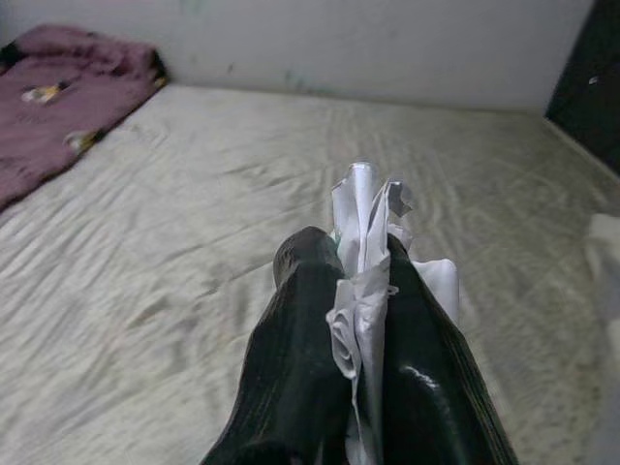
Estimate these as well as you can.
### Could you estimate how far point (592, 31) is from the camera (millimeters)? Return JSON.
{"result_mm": 1061}

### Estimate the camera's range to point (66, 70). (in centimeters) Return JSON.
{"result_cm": 115.1}

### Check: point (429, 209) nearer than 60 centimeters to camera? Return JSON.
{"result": false}

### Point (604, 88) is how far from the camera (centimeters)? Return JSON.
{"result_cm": 100.7}

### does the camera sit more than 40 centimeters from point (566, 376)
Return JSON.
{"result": true}

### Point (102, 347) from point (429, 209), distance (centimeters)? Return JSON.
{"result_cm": 60.2}

